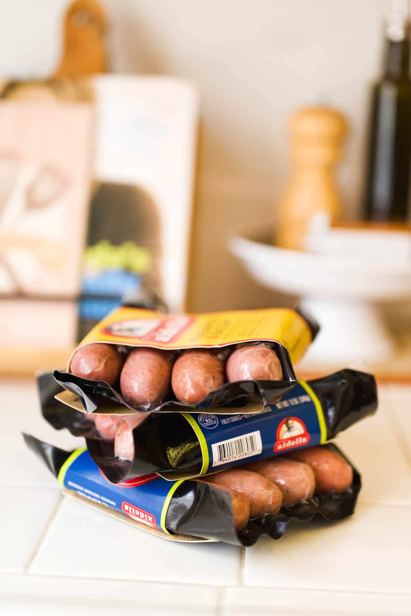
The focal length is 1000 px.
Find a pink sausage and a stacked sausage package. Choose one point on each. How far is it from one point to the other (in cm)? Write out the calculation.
Pink sausage: pixel (146, 376), depth: about 54.9 cm
Stacked sausage package: pixel (205, 425), depth: about 55.5 cm
Offset across the image: about 4.2 cm
Depth offset = 55.5 - 54.9 = 0.6 cm
Distance = sqrt(offset across the image^2 + depth offset^2) = sqrt(4.2^2 + 0.6^2) = 4.2 cm
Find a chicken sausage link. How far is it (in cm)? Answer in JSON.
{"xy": [250, 489], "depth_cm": 55.5}
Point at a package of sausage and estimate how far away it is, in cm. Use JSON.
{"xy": [216, 496], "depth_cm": 52.9}
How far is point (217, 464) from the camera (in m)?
0.557
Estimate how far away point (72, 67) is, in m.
0.915
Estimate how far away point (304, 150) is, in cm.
93.8
